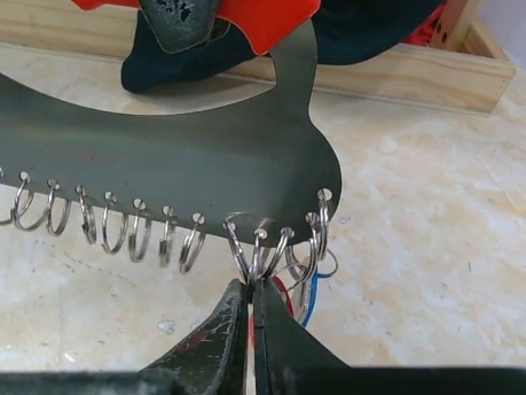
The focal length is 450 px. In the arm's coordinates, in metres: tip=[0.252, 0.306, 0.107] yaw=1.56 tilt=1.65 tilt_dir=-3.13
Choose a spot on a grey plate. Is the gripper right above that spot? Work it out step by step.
Grey plate: pixel (130, 146)
Where the gripper would land: (255, 290)
Offset right in the picture ≈ -0.044 m
Offset up in the picture ≈ 0.021 m
Picture right, in the arm's axes = (cos(yaw), sin(yaw)) = (cos(1.56), sin(1.56)) = (0.011, 1.000)
Picture up, in the arm's axes = (-sin(yaw), cos(yaw)) = (-1.000, 0.011)
Move = offset right × picture right + offset up × picture up = -0.044 × (0.011, 1.000) + 0.021 × (-1.000, 0.011) = (-0.021, -0.044) m
Target = tip + move = (0.252, 0.306) + (-0.021, -0.044) = (0.231, 0.262) m
Distance to move = √((-0.021)² + (-0.044)²) = 0.049 m
Lined up (within 0.02 m)? 0.049 ≥ 0.02, so no
